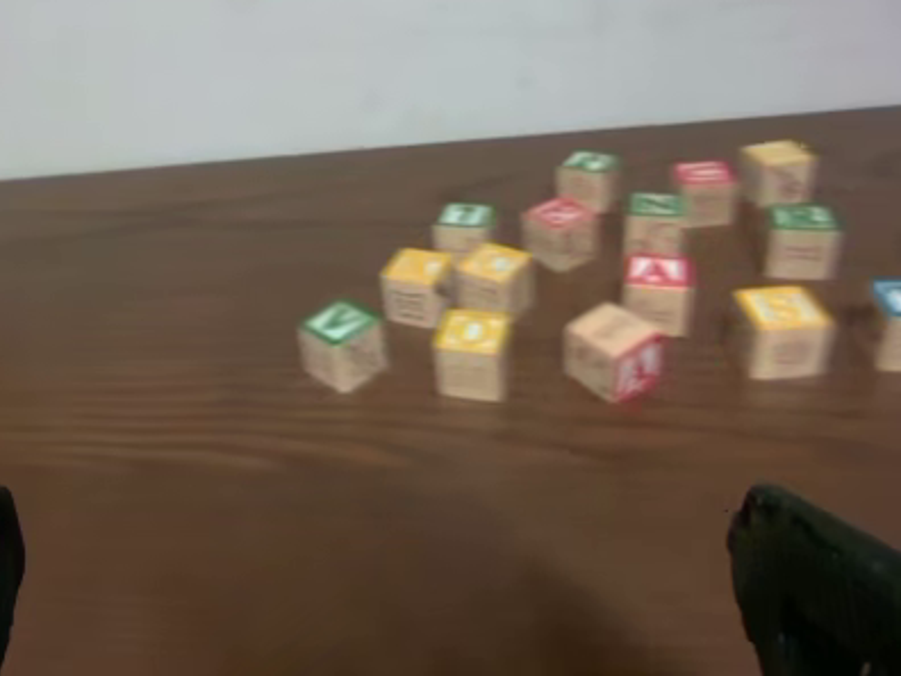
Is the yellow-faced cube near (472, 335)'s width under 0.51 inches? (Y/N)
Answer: N.
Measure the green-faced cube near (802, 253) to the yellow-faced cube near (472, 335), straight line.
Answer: Approximately 7 inches.
